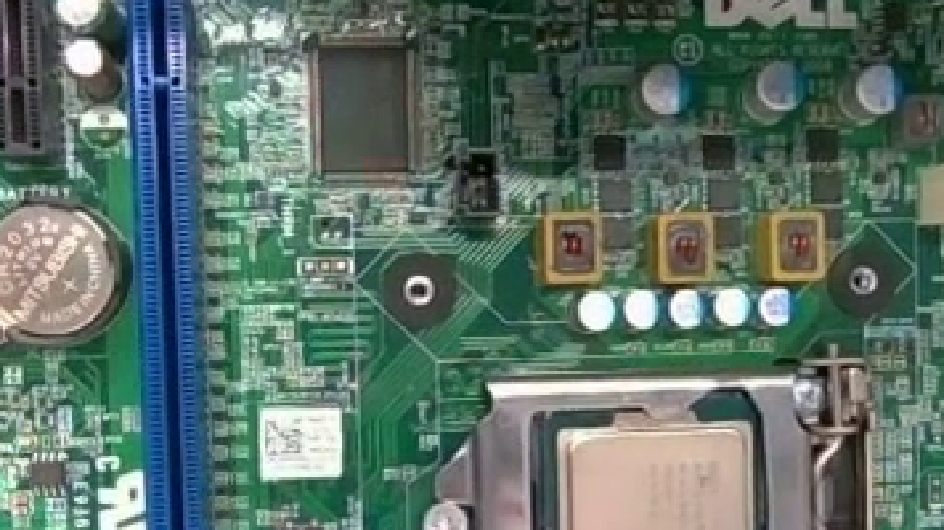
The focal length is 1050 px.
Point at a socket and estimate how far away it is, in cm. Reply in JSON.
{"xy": [815, 488], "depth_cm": 17.6}
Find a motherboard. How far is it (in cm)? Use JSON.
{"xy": [441, 221], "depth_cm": 17.0}
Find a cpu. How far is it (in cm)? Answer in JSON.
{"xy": [650, 515], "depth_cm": 16.9}
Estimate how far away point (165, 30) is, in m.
0.159
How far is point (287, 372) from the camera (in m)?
0.168
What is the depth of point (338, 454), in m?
0.169
